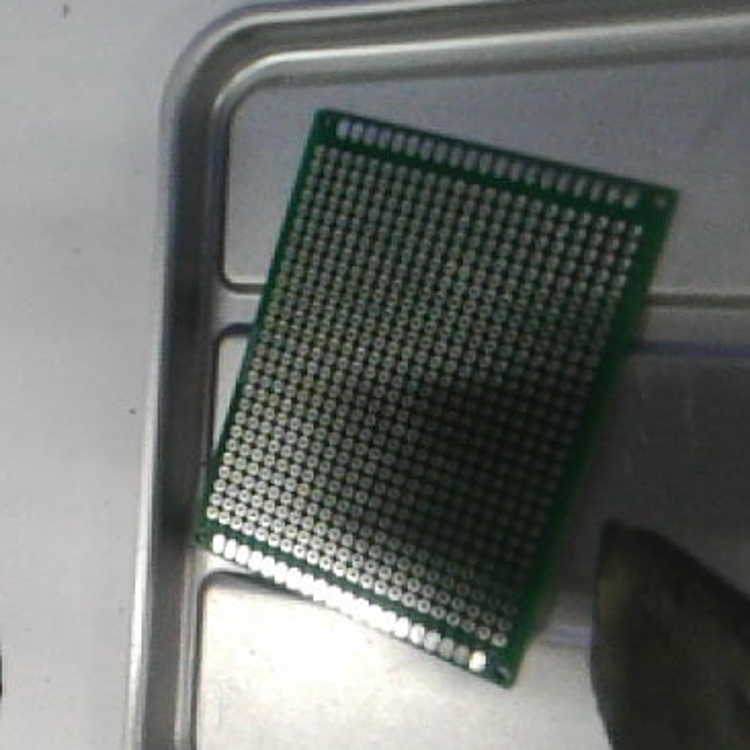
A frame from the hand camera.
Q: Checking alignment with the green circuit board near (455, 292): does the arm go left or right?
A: right
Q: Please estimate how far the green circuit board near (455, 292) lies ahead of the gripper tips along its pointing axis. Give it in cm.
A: 6.0
